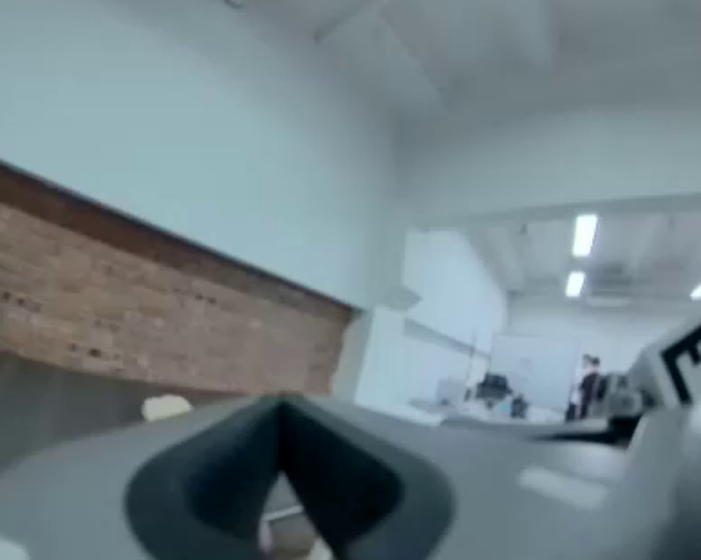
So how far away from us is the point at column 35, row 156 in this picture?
44.4 centimeters, roughly.
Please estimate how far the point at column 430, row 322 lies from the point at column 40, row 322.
The distance is about 279.4 centimeters.
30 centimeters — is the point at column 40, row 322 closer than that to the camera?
no
